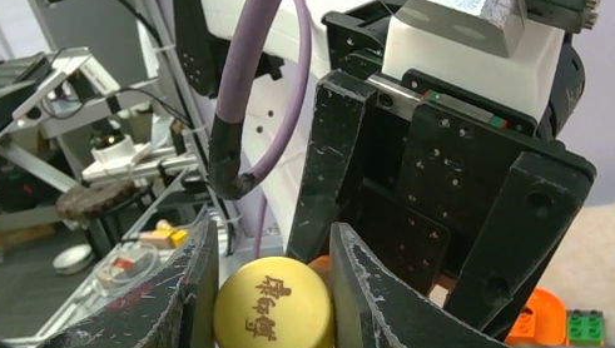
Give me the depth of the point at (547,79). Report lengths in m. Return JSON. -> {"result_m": 0.180}
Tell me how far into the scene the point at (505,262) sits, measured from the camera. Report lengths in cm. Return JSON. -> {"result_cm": 17.5}
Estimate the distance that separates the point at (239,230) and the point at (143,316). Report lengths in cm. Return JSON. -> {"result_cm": 89.2}
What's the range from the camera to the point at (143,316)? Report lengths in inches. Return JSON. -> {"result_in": 3.3}
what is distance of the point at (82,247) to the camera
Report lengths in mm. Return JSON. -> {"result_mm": 3075}
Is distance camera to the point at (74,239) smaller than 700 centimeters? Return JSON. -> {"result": true}
